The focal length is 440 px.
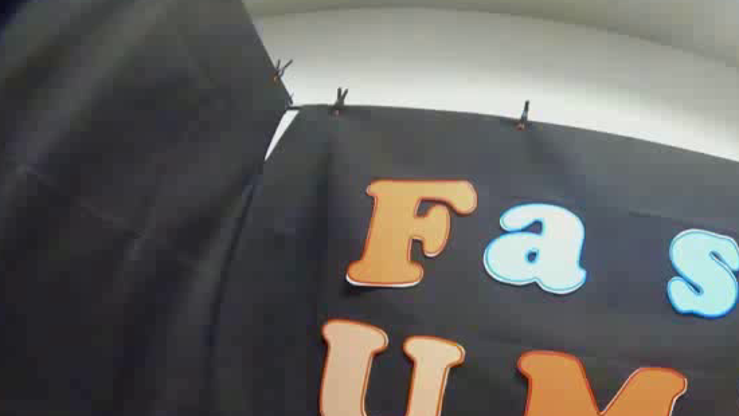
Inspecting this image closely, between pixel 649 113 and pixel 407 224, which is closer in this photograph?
pixel 407 224

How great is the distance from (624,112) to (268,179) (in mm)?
2254

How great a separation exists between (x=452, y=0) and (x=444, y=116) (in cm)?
271.9

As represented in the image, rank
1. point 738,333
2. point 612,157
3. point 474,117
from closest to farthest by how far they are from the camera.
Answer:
point 738,333
point 612,157
point 474,117

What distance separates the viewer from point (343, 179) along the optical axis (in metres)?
1.21

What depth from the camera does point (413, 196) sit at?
43.29 inches

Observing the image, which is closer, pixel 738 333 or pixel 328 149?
pixel 738 333

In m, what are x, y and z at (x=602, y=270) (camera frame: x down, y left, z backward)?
(0.144, -0.495, -0.810)

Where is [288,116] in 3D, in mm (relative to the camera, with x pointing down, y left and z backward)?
(-393, 327, -1588)

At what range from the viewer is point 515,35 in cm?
299.1

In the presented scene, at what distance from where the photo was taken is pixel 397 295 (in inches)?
35.99

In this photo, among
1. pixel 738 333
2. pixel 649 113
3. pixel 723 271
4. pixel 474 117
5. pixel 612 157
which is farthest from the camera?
pixel 649 113

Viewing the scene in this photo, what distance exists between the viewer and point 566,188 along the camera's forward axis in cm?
99.5

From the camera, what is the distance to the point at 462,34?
124.33 inches

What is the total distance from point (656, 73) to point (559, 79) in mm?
730

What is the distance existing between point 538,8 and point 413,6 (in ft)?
3.83

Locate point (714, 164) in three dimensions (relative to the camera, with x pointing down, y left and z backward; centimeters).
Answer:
(-19.9, -94.4, -93.7)

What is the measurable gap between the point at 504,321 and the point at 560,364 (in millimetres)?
154

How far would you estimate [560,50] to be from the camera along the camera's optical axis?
2782mm

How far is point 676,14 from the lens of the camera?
2.30m

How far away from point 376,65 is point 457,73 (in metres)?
0.67

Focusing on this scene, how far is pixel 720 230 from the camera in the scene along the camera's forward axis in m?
0.79
